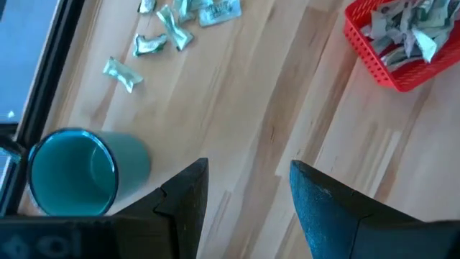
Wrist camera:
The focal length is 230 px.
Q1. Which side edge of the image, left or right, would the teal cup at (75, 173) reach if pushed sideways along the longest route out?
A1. right

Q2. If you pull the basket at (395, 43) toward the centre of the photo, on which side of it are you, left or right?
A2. left

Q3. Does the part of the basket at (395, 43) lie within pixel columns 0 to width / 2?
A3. no

